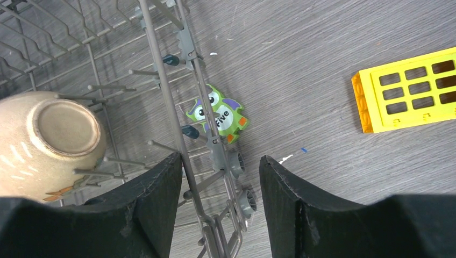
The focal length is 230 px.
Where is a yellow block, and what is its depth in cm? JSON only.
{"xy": [404, 88], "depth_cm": 21.6}
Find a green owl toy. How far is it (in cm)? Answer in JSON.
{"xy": [232, 123], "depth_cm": 27.6}
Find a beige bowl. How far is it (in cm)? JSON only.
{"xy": [52, 135], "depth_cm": 19.8}
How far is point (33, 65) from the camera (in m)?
0.36
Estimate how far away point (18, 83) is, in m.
0.38
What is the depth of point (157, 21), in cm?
32.0
